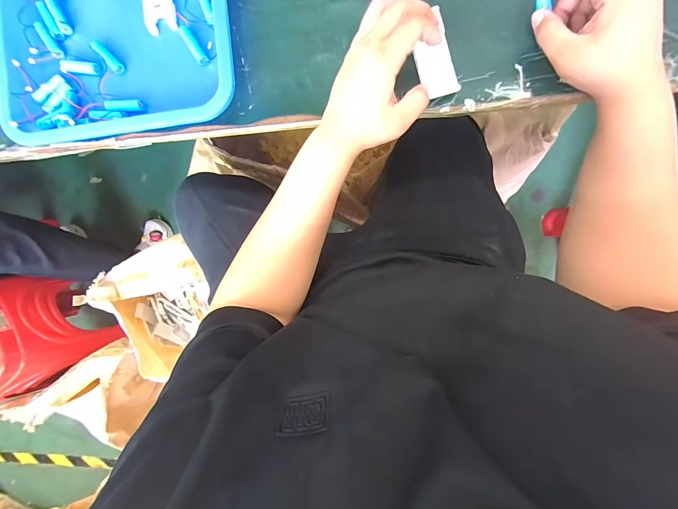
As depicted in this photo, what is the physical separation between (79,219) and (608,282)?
1649 mm

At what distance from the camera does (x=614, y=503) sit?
0.150 metres

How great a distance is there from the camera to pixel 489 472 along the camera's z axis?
16.7 centimetres

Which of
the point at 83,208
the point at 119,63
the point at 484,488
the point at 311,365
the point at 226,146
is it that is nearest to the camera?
the point at 484,488

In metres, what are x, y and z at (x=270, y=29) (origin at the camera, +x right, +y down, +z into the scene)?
(-0.089, -0.292, 0.377)

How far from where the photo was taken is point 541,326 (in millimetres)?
247

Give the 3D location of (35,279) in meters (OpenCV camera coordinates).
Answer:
(-0.881, 0.074, 0.843)

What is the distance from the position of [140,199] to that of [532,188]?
59.90 inches

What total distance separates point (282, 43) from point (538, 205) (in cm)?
98.8

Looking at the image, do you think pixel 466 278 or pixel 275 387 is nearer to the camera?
pixel 275 387

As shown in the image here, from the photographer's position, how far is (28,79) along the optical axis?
0.391m

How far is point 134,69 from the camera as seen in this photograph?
0.392 metres

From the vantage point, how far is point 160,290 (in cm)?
70.6

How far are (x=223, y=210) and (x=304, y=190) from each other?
0.230m

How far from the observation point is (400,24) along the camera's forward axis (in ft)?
0.922

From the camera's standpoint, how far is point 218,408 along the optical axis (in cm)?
21.2

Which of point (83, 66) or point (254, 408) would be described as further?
point (83, 66)

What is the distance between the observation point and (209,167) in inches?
36.74

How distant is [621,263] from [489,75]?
0.258 meters

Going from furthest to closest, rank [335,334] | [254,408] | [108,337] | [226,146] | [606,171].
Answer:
[108,337] > [226,146] > [606,171] > [335,334] > [254,408]

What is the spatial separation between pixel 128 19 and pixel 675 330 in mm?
723

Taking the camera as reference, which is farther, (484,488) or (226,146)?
(226,146)

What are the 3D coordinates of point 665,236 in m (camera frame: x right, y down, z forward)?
(0.336, -0.019, 0.298)
